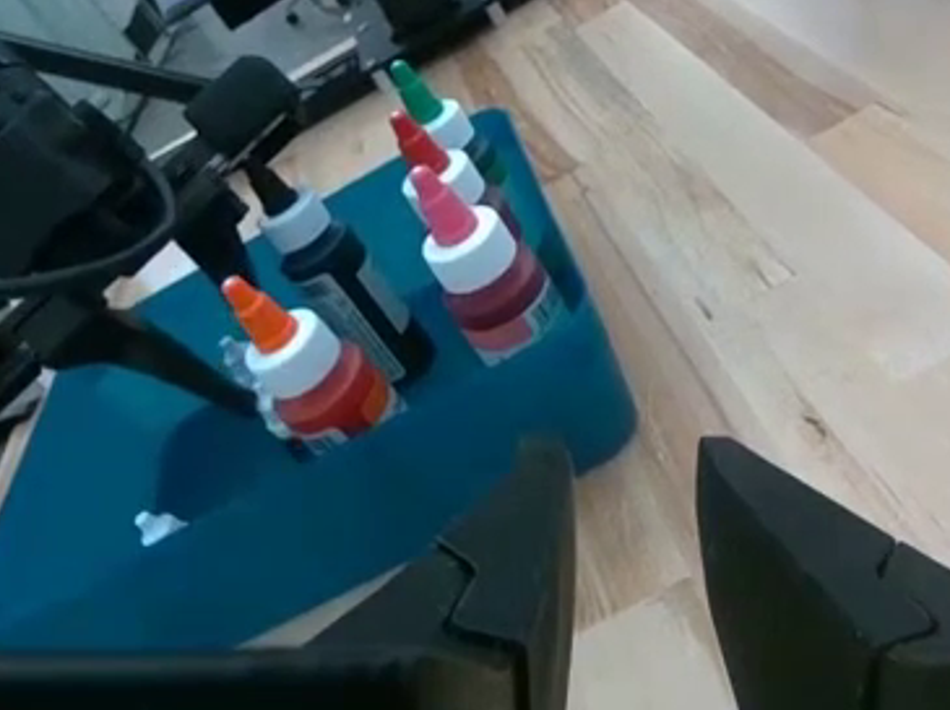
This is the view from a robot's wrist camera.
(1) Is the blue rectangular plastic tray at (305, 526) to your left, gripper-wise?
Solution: yes
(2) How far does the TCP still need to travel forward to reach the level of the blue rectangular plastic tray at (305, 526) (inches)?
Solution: 5.7 in more.
